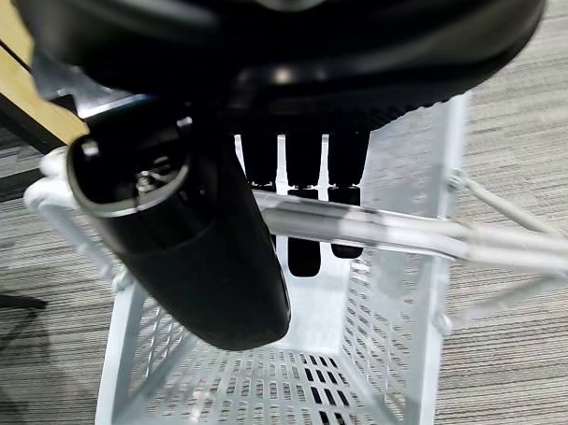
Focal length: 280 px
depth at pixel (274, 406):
250 millimetres
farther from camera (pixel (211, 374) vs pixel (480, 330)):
Pixel (480, 330)
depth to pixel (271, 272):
76 millimetres
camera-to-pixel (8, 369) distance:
691 millimetres
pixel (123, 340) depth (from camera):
203 millimetres
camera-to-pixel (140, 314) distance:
213 millimetres
